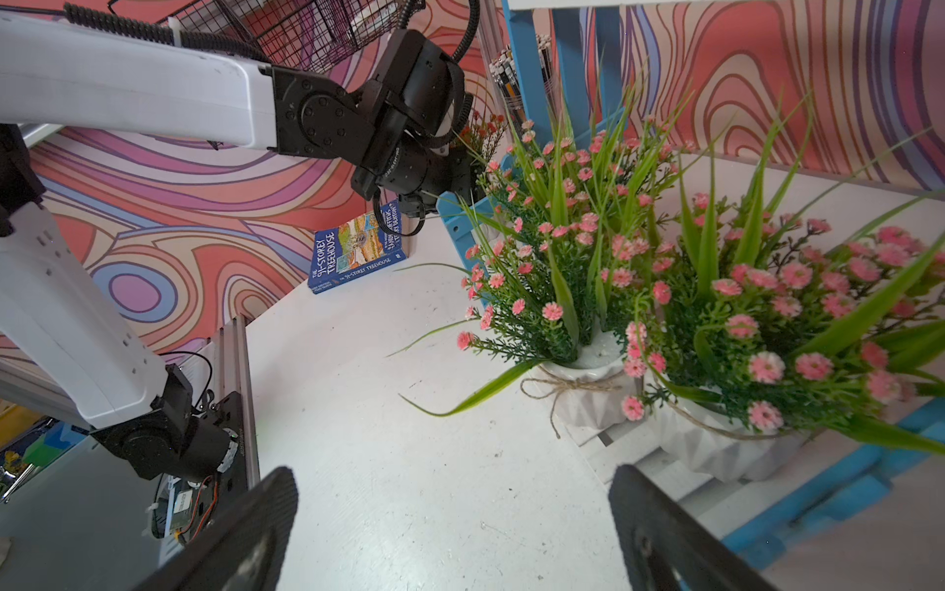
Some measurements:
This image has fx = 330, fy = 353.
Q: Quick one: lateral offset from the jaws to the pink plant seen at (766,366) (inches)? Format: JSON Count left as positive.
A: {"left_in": -4.7}
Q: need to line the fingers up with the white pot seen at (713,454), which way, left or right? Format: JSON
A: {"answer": "right"}
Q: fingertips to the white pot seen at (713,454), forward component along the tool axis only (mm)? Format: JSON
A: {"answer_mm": 82}
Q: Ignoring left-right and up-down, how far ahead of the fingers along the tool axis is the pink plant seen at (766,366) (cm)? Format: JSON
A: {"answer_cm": 4.2}
